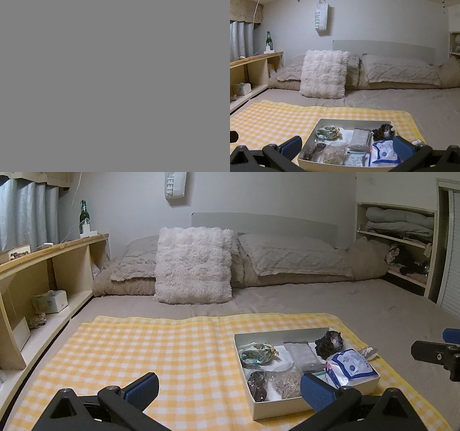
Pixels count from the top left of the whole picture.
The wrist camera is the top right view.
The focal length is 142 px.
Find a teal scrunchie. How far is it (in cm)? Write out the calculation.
Position in the image: (328, 132)
Edges: (315, 133), (340, 133)
Span in the image = 340 - 315 = 25 px
Physical span ~ 9.9 cm
Depth = focal length * physical span / span in the image = 142 * 9.9 / 25 = 56.2 cm
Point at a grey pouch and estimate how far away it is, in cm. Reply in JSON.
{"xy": [360, 137], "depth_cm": 53.1}
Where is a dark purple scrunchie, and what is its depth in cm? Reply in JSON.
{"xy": [383, 131], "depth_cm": 51.8}
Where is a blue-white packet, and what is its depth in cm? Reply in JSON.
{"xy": [383, 154], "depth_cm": 40.3}
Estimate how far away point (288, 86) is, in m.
1.113
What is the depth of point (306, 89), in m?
1.002
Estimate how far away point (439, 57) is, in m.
1.364
